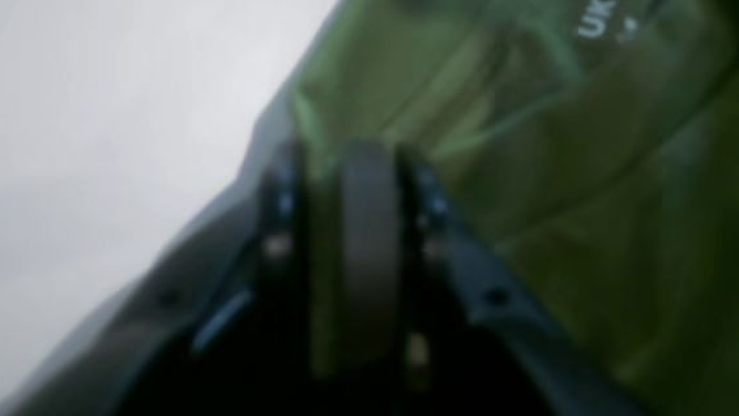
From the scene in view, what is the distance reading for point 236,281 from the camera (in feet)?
0.288

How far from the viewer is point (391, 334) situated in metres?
0.099

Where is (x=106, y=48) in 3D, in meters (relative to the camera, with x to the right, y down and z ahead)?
(-0.045, -0.027, 0.121)

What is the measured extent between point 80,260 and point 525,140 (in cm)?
8.0

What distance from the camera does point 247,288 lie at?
3.42 inches

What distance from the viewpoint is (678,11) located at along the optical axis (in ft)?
0.452

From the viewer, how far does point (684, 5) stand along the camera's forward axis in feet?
0.454

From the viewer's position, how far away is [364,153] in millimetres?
108

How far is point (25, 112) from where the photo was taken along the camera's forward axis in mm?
117

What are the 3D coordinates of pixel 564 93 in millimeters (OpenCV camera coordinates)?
(35, -21, 130)

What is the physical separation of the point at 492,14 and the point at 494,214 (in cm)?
3.6

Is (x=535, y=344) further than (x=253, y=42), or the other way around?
(x=253, y=42)

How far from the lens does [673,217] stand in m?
0.136

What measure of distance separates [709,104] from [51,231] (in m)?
0.123

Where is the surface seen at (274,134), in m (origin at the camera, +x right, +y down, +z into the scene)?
(-0.017, -0.013, 0.128)

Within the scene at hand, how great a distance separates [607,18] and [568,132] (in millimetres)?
22

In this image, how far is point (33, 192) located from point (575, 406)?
0.093 m

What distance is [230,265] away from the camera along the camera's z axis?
0.294ft

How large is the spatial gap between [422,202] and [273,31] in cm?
4.8

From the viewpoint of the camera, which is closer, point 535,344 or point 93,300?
point 535,344
